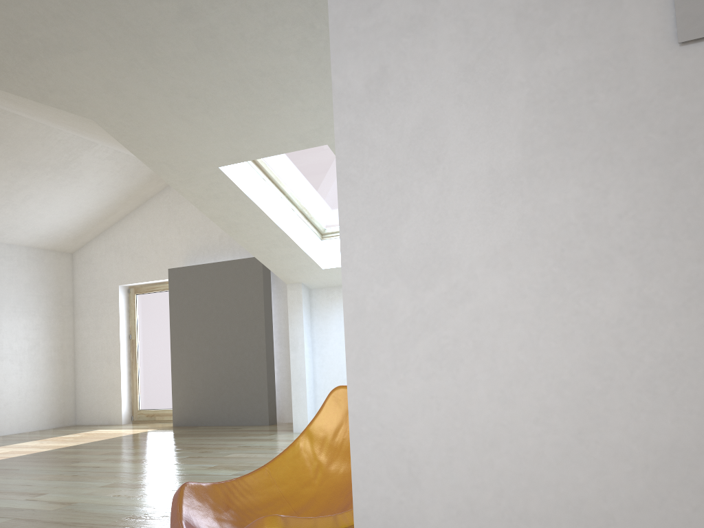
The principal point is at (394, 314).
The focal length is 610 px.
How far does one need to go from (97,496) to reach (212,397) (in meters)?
4.35

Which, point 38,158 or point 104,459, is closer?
point 104,459

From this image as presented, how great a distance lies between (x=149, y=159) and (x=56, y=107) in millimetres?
766

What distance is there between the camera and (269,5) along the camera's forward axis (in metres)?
3.64

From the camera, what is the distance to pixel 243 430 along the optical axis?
24.7 ft

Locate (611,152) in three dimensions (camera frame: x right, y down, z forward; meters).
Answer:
(0.23, -0.17, 0.64)

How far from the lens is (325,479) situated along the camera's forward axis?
74.1 inches

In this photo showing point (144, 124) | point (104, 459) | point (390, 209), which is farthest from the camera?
point (104, 459)

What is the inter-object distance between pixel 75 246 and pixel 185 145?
19.4ft

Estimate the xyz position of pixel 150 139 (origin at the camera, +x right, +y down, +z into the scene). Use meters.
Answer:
(-1.95, -1.41, 4.90)

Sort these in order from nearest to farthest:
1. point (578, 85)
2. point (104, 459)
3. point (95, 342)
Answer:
point (578, 85)
point (104, 459)
point (95, 342)

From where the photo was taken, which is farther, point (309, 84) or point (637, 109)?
point (309, 84)

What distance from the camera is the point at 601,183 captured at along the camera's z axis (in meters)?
0.64

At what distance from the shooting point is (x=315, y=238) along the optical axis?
260 inches

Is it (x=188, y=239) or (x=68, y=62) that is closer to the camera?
(x=68, y=62)

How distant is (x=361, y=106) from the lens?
0.75 meters

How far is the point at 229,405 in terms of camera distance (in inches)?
324

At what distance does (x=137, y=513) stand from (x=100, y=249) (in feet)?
24.1

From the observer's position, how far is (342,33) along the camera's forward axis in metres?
0.77

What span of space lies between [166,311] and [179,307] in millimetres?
904

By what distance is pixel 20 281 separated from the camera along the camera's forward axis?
9.07m

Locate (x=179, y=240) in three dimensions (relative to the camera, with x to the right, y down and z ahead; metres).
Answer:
(-3.21, -1.11, 9.09)

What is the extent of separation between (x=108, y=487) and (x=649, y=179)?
14.8 ft
